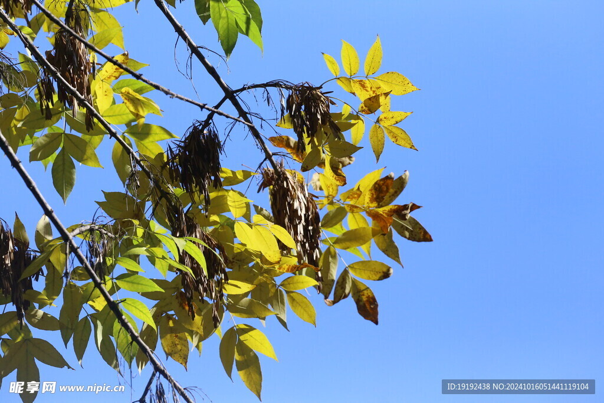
### Where along the depth axis is the hanging brown seed pod located at (x=72, y=64), counting from the camera? In cm, please. A rough figure will do. Just the number.
112

### From the image, estimate how long the leaf with brown spot located at (x=174, y=340) really is. In cm, please. A rough figure will do. Just the number.
7

### Is the breadth of the hanging brown seed pod located at (x=72, y=64) smaller than 10 centimeters? Write 1 for yes and 0 for no.
1

